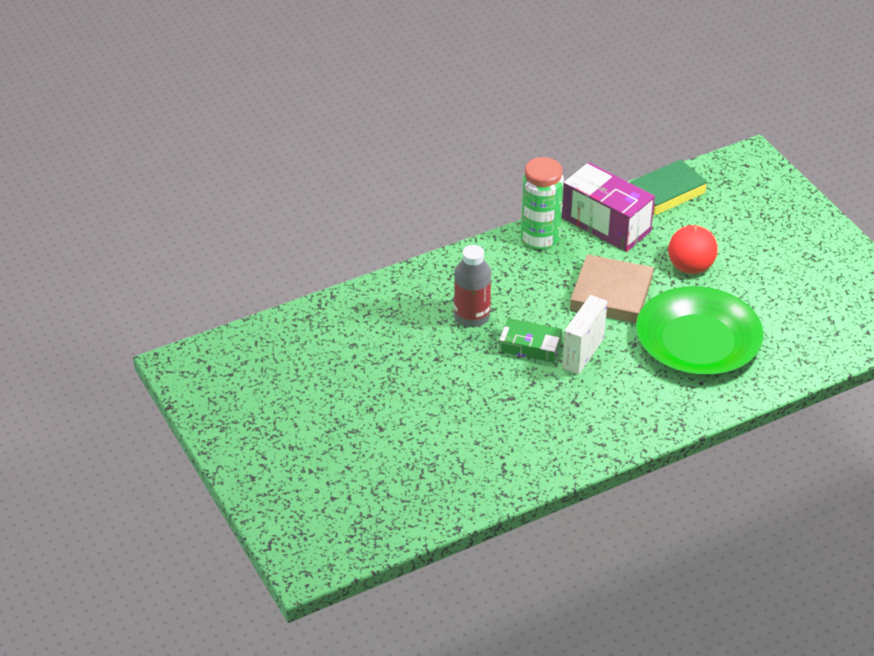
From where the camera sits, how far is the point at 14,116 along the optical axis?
4545 mm

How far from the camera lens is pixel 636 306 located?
9.714 feet

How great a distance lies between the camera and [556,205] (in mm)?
3029

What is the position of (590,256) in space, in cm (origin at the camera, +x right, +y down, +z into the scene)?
(23.5, -10.9, 304.0)

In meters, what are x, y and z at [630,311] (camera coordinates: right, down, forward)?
(0.288, -0.024, 2.954)

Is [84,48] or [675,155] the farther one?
[84,48]

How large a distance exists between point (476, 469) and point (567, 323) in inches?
12.79

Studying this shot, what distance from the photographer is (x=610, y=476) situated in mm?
2748

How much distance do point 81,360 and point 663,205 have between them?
1.379m

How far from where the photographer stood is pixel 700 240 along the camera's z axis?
300.2cm

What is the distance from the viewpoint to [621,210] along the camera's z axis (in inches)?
119.74

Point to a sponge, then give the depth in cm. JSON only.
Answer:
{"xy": [671, 185], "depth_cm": 316.1}

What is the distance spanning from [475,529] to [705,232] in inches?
25.34

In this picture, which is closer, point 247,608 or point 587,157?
point 247,608

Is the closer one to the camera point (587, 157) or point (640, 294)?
point (640, 294)

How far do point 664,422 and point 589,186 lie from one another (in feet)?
1.473

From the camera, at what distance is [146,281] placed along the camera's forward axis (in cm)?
414.2

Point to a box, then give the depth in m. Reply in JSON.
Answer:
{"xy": [530, 340], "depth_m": 2.906}

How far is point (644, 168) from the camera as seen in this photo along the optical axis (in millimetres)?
4417
